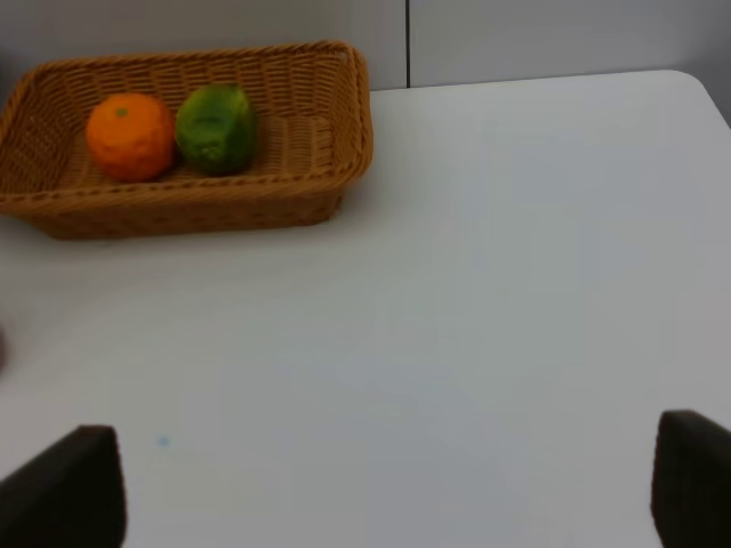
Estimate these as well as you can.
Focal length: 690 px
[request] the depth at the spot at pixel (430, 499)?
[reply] It's roughly 38.4 centimeters from the lens.
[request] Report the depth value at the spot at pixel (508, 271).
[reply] Close to 49.4 centimeters.
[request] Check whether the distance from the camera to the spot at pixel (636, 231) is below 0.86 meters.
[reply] Yes.
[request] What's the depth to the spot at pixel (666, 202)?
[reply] Looks like 52.8 centimeters.
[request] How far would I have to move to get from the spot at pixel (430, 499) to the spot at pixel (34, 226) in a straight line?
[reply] roughly 35.0 centimeters
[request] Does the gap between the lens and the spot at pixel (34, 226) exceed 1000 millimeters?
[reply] No.
